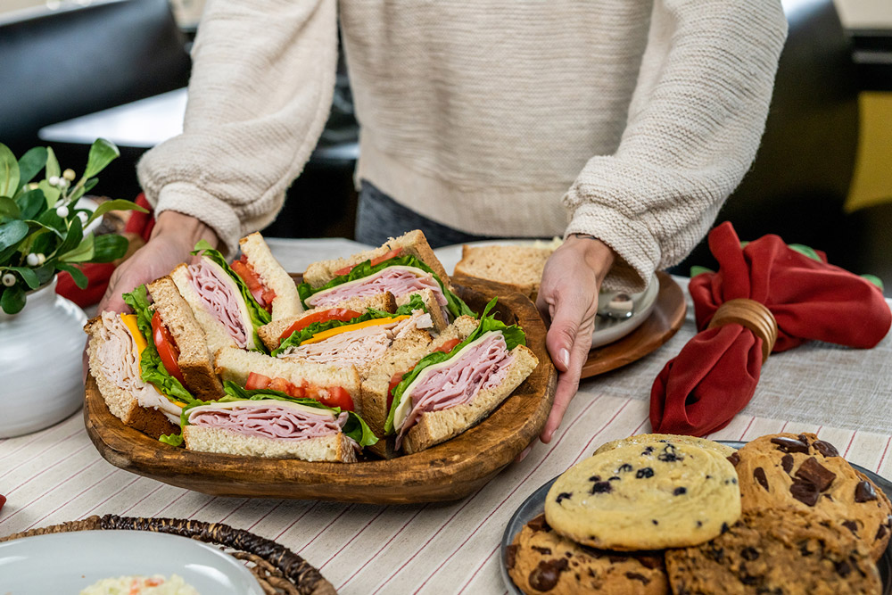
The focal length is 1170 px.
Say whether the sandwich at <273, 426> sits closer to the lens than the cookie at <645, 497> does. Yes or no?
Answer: No
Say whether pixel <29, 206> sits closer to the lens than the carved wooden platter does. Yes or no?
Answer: No
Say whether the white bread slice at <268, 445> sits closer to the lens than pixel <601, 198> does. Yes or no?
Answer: Yes
